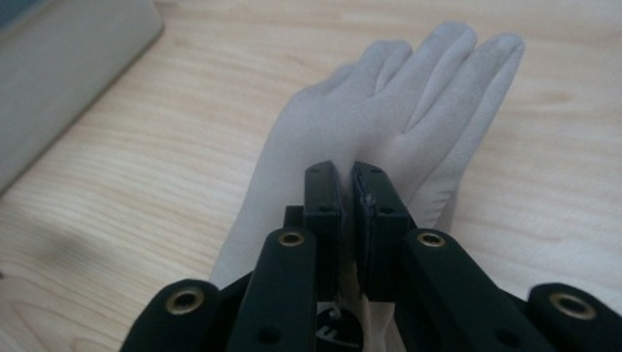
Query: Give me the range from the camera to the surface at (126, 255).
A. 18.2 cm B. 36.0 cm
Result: A.
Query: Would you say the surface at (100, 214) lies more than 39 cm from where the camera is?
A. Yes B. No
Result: B.
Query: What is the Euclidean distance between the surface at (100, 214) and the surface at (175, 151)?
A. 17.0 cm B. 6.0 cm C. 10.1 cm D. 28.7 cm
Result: B.
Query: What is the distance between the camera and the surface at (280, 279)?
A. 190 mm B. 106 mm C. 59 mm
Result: C.
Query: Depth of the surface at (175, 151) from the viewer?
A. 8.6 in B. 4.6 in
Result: A.
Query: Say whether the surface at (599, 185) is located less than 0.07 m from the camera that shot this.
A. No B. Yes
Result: A.
